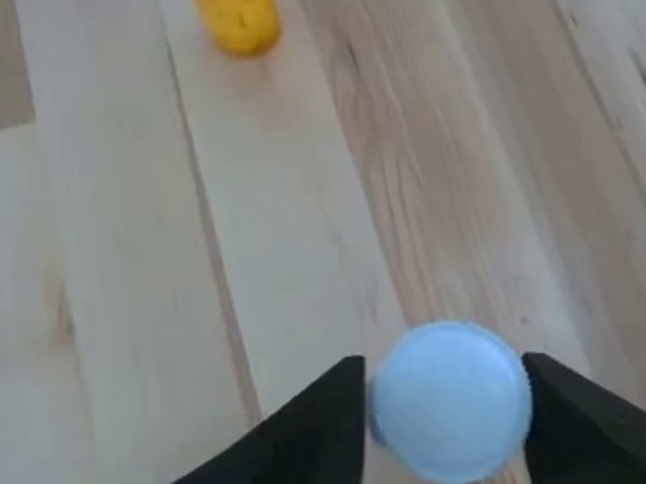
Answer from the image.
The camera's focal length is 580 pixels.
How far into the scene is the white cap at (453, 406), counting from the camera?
93 mm
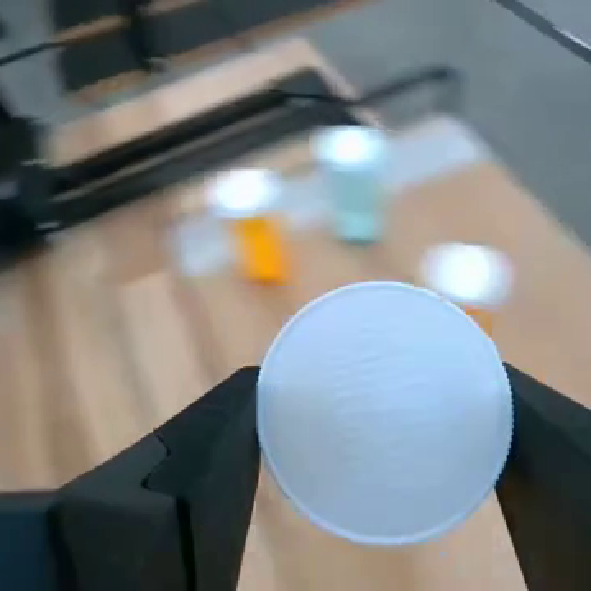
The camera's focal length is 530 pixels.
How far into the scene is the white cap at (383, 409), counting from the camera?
92 mm
